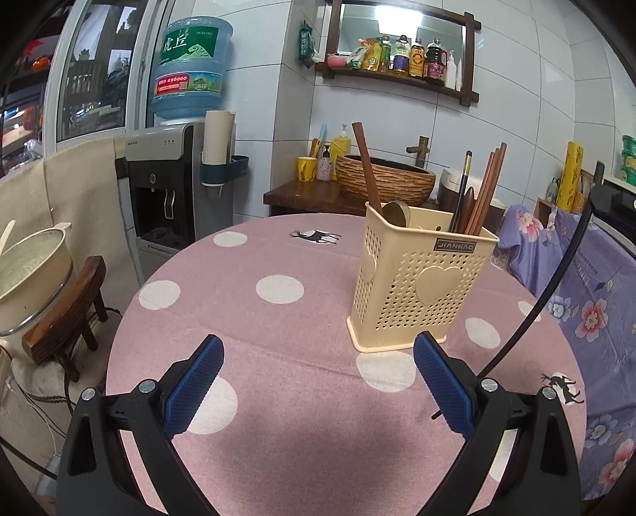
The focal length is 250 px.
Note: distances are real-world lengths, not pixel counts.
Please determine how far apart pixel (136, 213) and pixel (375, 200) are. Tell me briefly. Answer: 0.884 metres or so.
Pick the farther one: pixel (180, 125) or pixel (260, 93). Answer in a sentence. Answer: Pixel (260, 93) is deeper.
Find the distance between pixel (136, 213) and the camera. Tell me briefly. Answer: Around 0.705 metres.
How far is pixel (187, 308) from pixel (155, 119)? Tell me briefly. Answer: Around 0.873 metres, point to point.
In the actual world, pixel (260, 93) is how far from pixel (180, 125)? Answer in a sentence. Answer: It comes to 0.317 metres.
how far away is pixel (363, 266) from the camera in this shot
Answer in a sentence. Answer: It's about 0.253 metres away.
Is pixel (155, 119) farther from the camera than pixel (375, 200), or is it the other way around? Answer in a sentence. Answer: That's pixel (155, 119).
